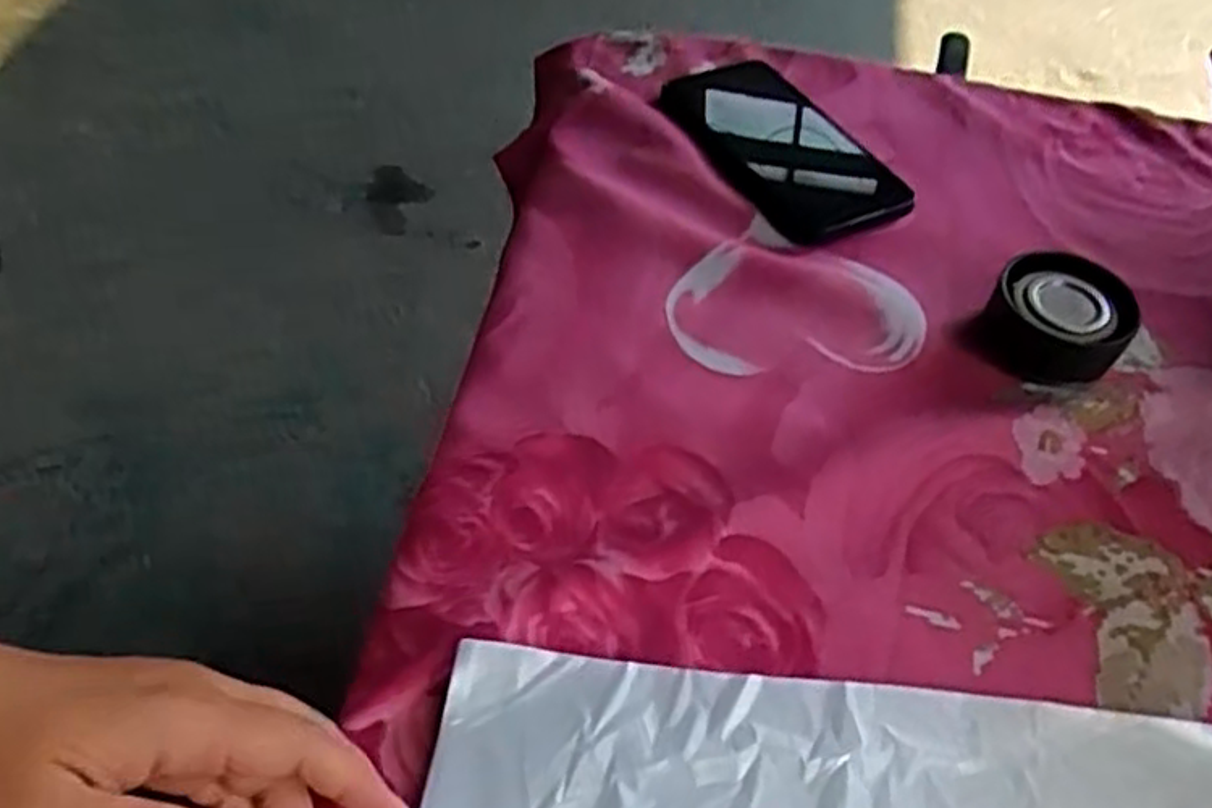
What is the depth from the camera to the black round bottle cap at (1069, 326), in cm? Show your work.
Edges: (978, 320), (1140, 320)
Real span across the line of sight ≈ 8.0 cm
Span in the image = 1140 - 978 = 162 px
Focal length ≈ 990 px
Distance = focal length * real span / span in the image = 990 * 8.0 / 162 = 48.9 cm
